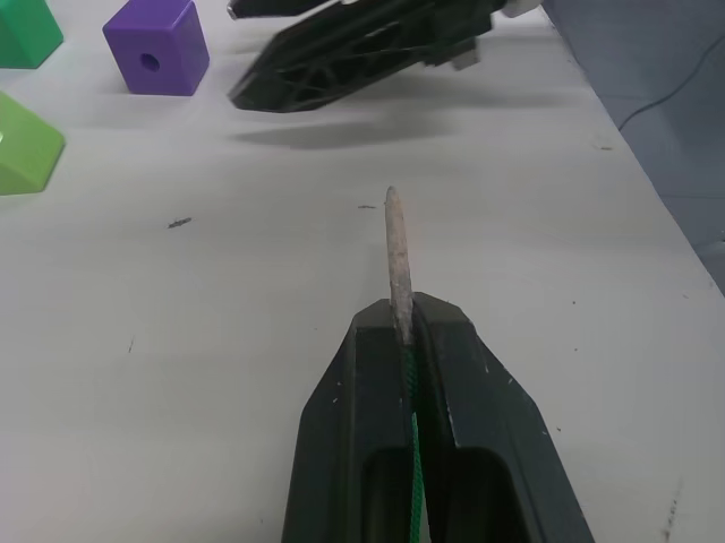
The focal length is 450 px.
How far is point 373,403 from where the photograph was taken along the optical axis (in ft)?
0.210

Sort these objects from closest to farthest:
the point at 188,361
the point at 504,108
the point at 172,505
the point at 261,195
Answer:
the point at 172,505 < the point at 188,361 < the point at 261,195 < the point at 504,108

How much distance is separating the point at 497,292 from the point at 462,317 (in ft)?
0.169

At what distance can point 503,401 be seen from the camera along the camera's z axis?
66 mm

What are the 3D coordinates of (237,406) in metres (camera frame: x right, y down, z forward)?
(-0.031, 0.033, 0.108)

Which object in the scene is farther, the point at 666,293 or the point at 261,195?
the point at 261,195

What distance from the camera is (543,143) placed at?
17.2 cm

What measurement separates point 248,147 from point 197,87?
0.053 m

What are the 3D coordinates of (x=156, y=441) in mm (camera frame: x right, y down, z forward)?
(-48, 40, 103)

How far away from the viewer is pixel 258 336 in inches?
4.71

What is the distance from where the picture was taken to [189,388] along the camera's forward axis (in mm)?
111

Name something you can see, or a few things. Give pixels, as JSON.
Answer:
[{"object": "thin green lace", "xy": [397, 255]}]

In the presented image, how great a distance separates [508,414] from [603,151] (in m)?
0.144

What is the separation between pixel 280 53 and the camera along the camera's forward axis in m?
0.152

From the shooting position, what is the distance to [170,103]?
19.0cm

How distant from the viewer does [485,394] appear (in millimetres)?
66

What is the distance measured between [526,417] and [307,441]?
3.1 cm

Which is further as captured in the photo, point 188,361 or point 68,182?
point 68,182
